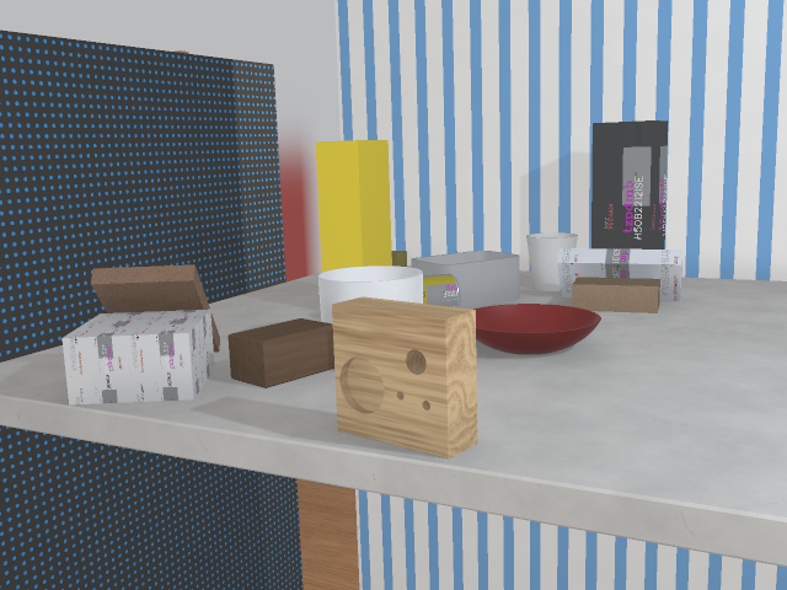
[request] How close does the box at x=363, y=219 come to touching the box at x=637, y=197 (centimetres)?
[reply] 29.5 cm
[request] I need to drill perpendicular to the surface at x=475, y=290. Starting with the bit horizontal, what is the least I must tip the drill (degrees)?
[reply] 0°
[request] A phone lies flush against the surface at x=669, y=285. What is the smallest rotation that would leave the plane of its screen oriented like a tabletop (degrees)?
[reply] 52°
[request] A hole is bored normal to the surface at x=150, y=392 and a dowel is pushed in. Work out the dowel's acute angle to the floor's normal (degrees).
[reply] 90°
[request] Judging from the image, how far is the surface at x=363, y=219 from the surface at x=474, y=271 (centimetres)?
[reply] 16.2 cm
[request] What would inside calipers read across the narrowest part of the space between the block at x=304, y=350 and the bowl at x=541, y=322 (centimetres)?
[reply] 13.2 cm
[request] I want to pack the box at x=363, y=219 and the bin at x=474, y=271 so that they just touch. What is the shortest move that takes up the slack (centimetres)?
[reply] 2.8 cm
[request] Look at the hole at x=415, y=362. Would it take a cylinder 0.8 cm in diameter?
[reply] yep
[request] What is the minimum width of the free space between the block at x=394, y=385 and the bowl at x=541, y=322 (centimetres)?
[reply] 19.8 cm
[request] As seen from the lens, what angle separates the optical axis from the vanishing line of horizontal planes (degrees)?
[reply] 10°
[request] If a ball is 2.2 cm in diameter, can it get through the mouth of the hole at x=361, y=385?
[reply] yep
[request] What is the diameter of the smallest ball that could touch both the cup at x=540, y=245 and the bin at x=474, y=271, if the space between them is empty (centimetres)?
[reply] 4.8 cm
